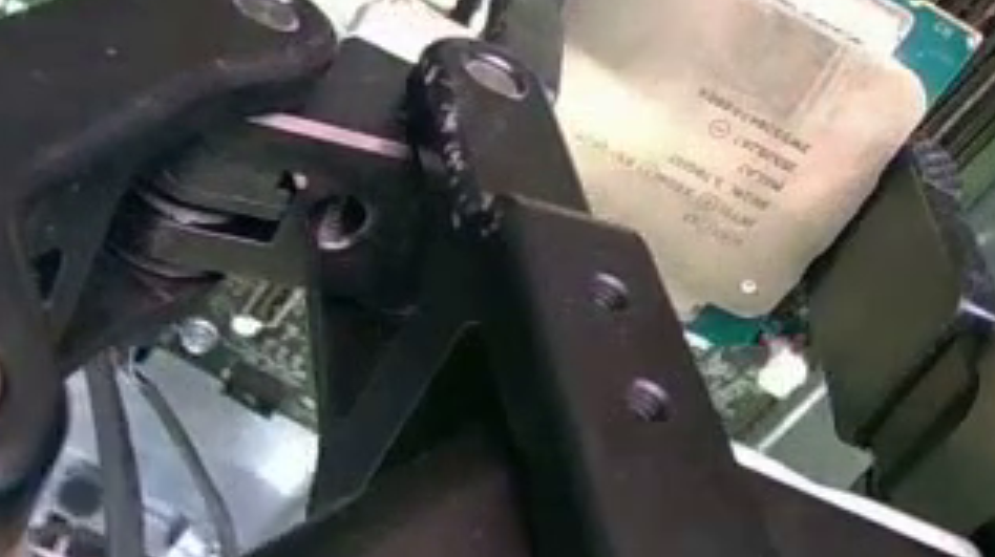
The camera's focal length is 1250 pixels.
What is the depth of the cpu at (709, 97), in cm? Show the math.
Physical size ≈ 4.3 cm
Endpoints: (566, 10), (867, 194)
Apparent size = √((867 − 566)² + (194 − 10)²) = 353 px
Depth = focal length × physical size ÷ apparent size = 1250 × 4.3 ÷ 353 = 15.2 cm
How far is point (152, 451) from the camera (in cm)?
30.1
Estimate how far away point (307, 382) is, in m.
0.28
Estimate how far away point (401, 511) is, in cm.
7.3
